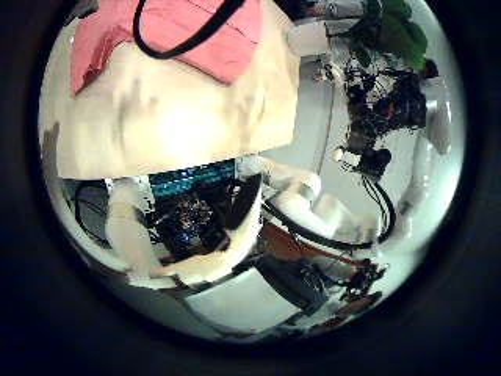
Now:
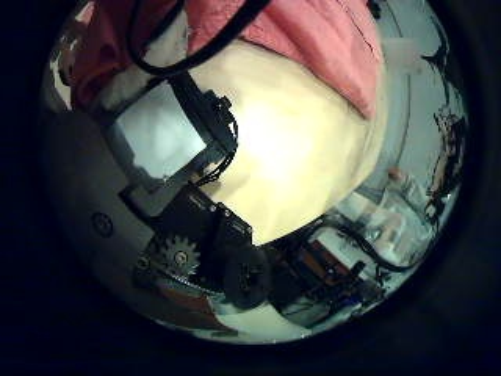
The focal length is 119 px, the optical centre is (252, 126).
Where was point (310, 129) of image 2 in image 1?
[154, 81]
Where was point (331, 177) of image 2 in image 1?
[190, 121]
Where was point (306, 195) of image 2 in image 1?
[165, 127]
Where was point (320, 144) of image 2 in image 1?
[164, 91]
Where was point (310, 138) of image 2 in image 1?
[155, 86]
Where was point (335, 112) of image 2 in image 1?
[176, 73]
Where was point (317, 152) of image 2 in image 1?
[163, 96]
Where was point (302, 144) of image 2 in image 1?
[150, 89]
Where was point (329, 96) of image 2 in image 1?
[169, 64]
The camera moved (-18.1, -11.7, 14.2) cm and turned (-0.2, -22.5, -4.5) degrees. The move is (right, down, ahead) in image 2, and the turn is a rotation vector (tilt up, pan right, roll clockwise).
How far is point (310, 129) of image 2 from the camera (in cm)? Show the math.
In image 1: (154, 81)
Lens distortion: too large to triangulate
Depth by eye ≈ 12.7 cm
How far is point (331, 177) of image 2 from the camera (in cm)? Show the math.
In image 1: (190, 121)
Lens distortion: too large to triangulate
Depth by eye ≈ 18.2 cm
